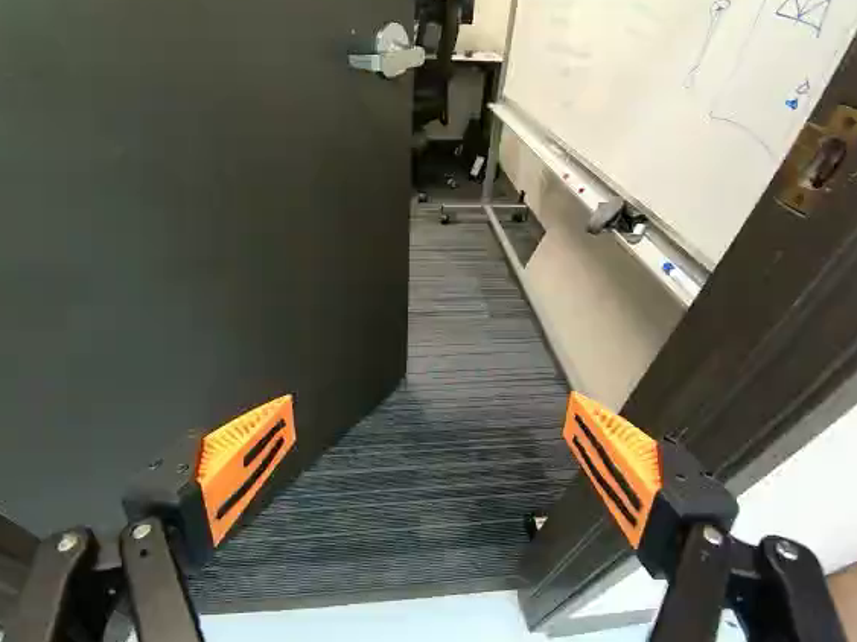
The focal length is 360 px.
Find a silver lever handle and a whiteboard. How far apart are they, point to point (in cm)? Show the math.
Silver lever handle: pixel (393, 58), depth ≈ 62.7 cm
Whiteboard: pixel (676, 61), depth ≈ 75.3 cm
Difference across the image ≈ 59.4 cm
Depth difference = 75.3 - 62.7 = 12.6 cm
Total distance = sqrt(difference across the image^2 + depth difference^2) = sqrt(59.4^2 + 12.6^2) = 60.7 cm
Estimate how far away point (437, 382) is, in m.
1.357
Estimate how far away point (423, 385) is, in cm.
134.8
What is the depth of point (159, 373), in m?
0.612
